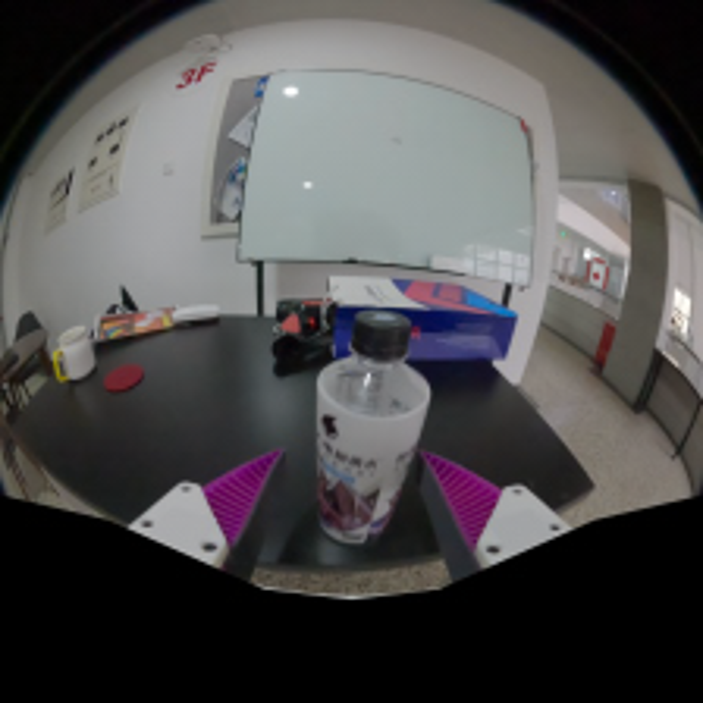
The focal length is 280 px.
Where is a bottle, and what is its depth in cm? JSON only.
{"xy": [371, 409], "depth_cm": 13.5}
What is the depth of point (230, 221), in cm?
118.8
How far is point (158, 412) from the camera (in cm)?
31.0
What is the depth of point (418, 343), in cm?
52.3
